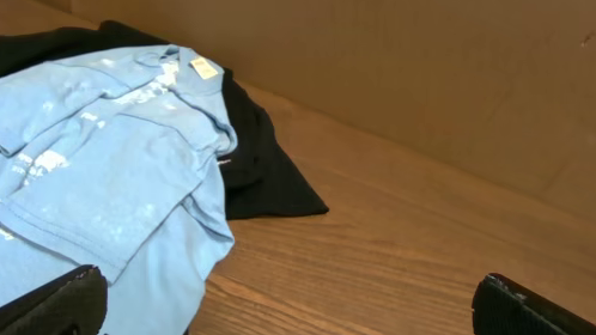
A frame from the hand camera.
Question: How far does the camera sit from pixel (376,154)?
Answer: 56.7cm

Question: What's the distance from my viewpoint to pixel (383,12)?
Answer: 52.4cm

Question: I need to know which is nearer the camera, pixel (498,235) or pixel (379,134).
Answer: pixel (498,235)

